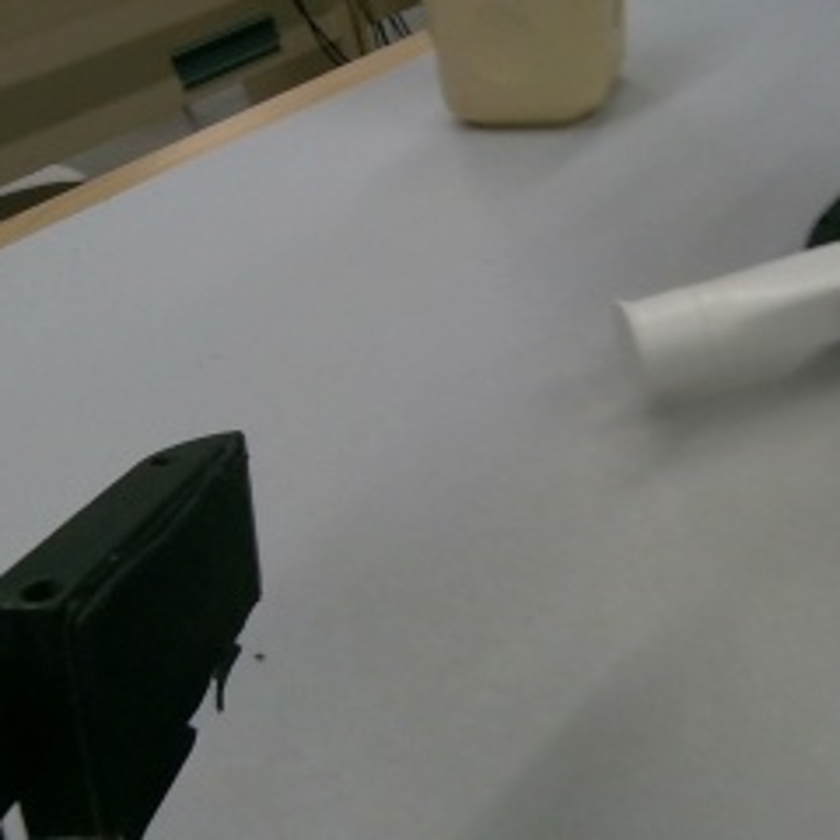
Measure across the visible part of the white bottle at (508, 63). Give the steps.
Actual span ≈ 8.3 cm
Endpoints: (439, 63), (617, 63)
Span in the image = 617 - 439 = 178 px
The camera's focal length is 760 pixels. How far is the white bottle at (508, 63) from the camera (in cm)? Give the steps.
Depth = focal length * actual span / span in the image = 760 * 8.3 / 178 = 35.4 cm
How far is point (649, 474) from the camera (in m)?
0.20
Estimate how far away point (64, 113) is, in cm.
126.3
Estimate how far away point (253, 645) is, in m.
0.18
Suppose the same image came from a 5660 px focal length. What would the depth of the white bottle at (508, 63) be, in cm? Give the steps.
Depth = focal length * actual span / span in the image = 5660 * 8.3 / 178 = 263.9 cm
